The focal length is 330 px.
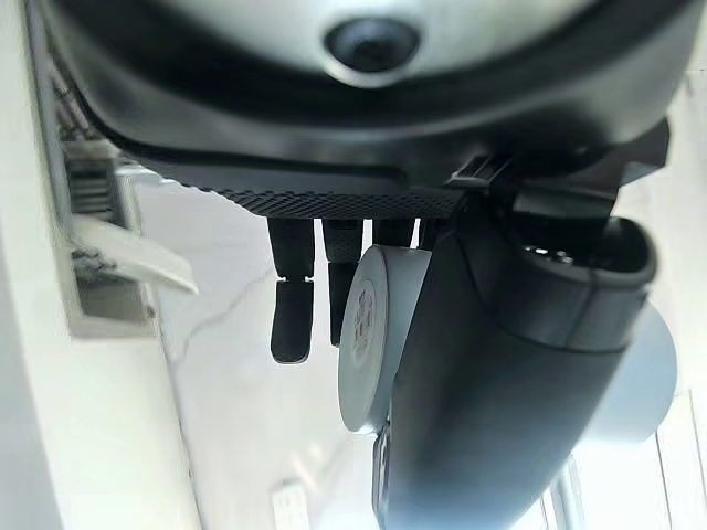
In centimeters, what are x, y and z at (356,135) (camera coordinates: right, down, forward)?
(-0.2, -2.4, 5.5)

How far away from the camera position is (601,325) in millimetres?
55

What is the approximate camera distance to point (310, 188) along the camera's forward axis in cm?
6.9

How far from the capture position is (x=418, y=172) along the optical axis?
0.061m

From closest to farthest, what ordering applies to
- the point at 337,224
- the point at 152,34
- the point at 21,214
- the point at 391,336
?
the point at 152,34 < the point at 391,336 < the point at 337,224 < the point at 21,214

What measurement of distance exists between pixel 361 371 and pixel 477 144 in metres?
0.080

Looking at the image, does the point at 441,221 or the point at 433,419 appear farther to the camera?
the point at 441,221

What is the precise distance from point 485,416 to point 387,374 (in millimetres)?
35

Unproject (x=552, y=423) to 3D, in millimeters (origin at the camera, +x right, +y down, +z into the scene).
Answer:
(38, 30, 69)

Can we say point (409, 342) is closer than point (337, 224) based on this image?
Yes

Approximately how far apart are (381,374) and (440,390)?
0.096 feet

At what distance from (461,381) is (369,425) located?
47 mm

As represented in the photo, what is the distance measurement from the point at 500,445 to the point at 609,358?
2.8 centimetres

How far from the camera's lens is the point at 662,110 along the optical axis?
0.052 meters

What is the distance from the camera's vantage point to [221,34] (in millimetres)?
47

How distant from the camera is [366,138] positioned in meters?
0.055

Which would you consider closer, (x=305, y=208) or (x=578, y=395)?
(x=578, y=395)

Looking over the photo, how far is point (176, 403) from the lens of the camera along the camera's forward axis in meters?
0.650

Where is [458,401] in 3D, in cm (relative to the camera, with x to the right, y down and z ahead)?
(1.9, 2.5, 6.9)

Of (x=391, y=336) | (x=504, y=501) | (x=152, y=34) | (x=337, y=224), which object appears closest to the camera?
(x=152, y=34)

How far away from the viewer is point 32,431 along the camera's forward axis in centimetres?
19.8

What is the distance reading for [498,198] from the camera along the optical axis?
0.061 m

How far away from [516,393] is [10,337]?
0.883 feet
